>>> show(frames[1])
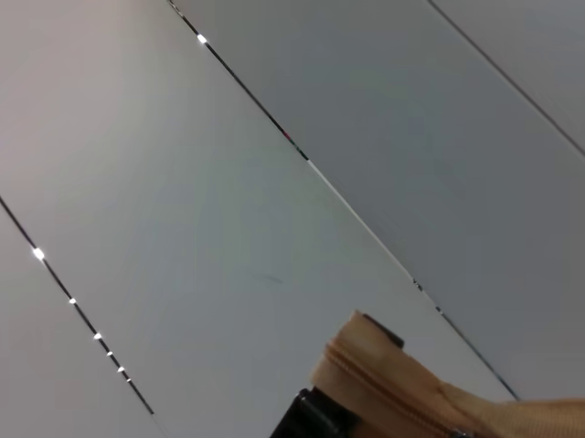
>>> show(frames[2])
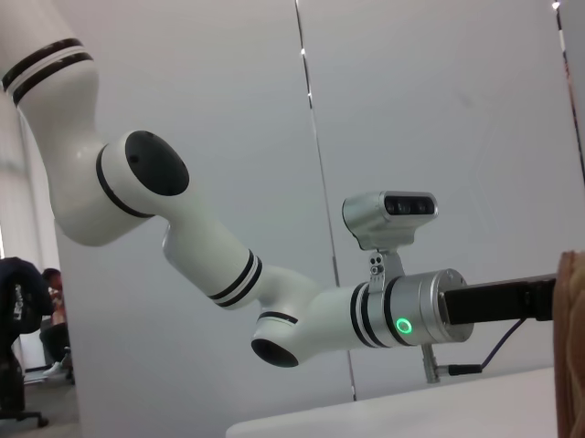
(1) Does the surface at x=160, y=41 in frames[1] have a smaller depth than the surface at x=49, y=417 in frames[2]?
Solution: yes
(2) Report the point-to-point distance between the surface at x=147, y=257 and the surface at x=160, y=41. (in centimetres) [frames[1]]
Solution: 36.1 centimeters
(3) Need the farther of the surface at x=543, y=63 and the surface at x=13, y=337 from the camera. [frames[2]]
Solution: the surface at x=13, y=337
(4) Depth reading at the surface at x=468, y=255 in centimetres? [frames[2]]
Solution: 85.2 centimeters
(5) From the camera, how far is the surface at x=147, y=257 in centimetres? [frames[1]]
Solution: 79.2 centimeters
